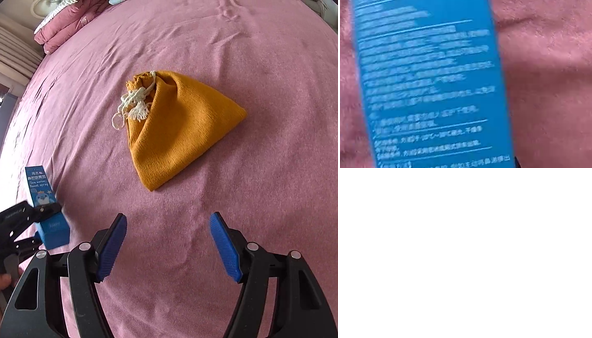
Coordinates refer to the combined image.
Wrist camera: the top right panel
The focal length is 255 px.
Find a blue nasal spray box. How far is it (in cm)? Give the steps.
Pixel: (429, 74)
Edge pixels: (361, 101), (503, 78)
Apparent size = √((503 − 361)² + (101 − 78)²) = 144 px
Real size ≈ 4.5 cm
Distance = focal length × real size ÷ apparent size = 255 × 4.5 ÷ 144 = 8.0 cm
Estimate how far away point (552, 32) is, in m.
0.16
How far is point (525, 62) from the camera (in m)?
0.15
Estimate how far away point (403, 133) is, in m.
0.08
